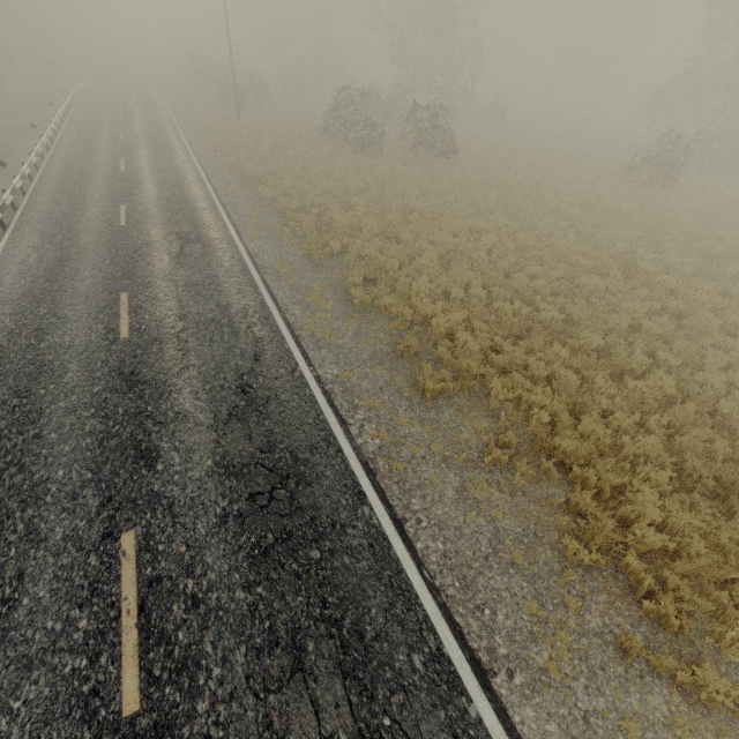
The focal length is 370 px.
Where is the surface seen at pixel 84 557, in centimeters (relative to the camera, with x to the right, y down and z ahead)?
(-406, 268, 527)

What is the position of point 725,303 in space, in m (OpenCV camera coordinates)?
(11.21, -2.09, 11.63)

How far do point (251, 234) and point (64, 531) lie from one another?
11621 mm

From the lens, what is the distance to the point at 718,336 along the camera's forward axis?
1035 cm

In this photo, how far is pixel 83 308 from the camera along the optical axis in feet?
31.9

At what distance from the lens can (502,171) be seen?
70.5ft

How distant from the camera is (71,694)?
4199 mm

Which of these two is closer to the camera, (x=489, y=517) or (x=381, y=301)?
(x=489, y=517)

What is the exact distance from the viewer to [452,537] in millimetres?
6012

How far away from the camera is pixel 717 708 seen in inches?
181

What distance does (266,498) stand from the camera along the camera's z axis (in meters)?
6.10

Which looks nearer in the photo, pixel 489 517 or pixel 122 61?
pixel 489 517

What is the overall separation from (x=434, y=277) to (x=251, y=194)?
36.1 feet

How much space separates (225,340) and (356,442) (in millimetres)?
4347

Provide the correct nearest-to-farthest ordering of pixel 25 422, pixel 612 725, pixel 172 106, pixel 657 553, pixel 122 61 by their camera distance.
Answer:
pixel 612 725 → pixel 657 553 → pixel 25 422 → pixel 172 106 → pixel 122 61

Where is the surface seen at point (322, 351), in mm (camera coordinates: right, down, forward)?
(-1179, -451, 9312)

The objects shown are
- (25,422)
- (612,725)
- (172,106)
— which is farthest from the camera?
(172,106)

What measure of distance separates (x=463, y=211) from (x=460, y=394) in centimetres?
1218

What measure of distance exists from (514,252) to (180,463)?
41.3 ft

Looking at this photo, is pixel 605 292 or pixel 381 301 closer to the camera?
pixel 381 301

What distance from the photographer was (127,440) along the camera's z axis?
266 inches

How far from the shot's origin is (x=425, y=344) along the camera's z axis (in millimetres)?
9656
